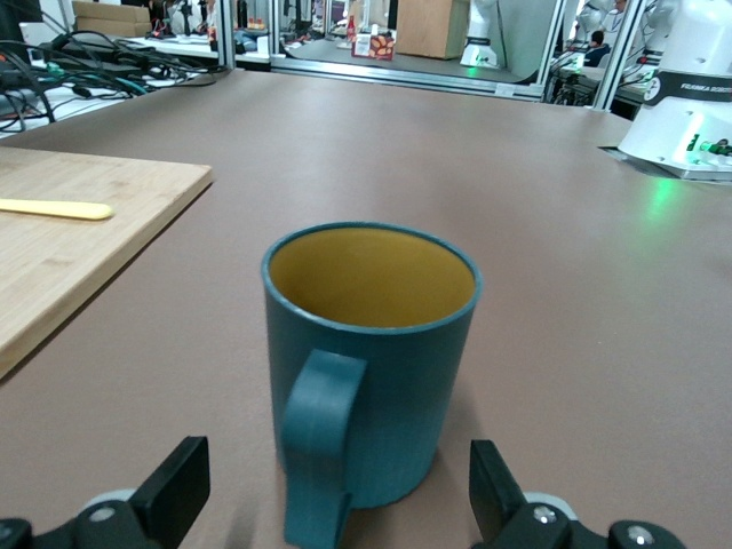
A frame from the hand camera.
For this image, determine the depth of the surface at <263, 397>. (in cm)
22.9
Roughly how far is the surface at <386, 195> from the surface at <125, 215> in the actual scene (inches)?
10.7
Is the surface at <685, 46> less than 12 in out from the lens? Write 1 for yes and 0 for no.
0
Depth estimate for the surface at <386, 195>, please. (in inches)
20.3
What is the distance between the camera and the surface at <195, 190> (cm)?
45.0
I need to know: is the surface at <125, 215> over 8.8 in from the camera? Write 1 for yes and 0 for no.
1
